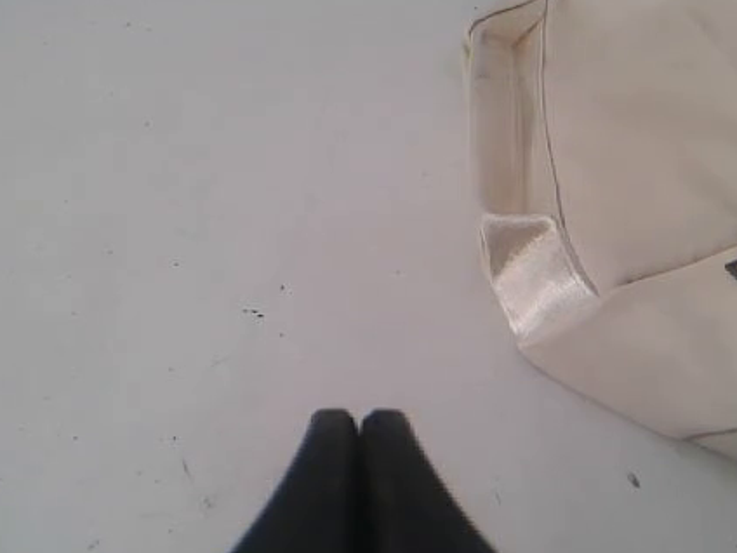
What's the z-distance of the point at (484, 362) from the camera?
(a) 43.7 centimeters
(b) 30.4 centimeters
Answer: b
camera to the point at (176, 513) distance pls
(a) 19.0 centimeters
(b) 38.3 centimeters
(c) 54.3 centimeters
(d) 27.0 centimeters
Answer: d
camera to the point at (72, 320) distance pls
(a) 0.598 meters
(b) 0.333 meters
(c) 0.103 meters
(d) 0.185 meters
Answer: b
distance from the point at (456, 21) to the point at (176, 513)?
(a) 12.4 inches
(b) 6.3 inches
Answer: a
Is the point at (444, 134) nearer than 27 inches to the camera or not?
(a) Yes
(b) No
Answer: a
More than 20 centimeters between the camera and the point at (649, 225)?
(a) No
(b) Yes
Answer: b
